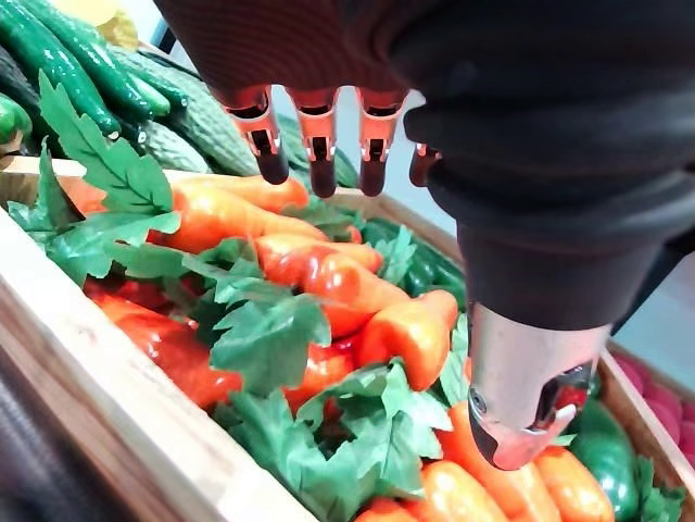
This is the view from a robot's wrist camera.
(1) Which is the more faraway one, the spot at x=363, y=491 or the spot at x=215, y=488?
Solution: spot at x=363, y=491
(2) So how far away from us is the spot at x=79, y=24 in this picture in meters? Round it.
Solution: 0.30
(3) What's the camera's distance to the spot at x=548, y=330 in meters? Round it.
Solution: 0.07
